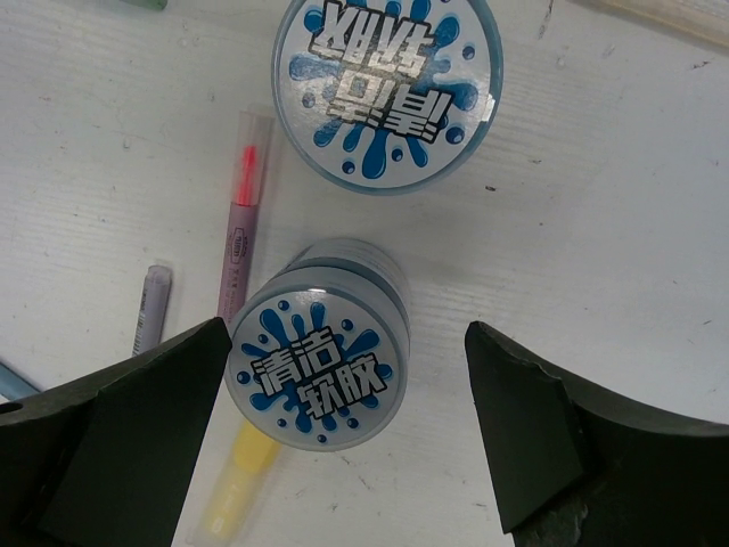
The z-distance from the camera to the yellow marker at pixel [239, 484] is 24.3 centimetres.
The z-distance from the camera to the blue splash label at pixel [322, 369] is 14.4 centimetres.
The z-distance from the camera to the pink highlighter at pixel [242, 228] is 20.7 centimetres.
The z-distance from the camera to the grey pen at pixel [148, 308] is 22.5 centimetres.
